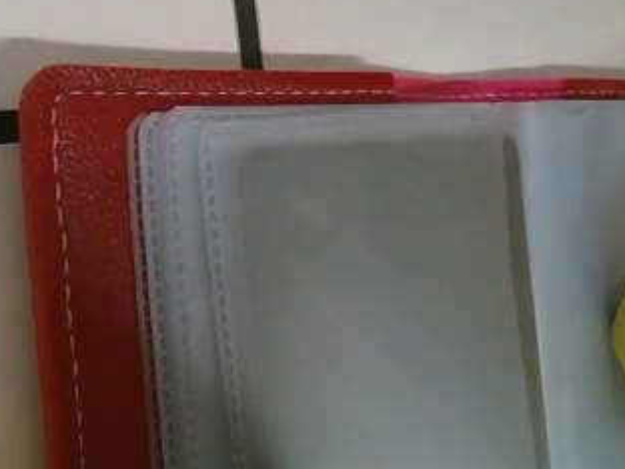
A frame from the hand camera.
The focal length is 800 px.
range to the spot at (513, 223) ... 5.1 inches
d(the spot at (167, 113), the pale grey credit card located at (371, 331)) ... 1.6 inches
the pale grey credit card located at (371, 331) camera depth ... 4.4 inches
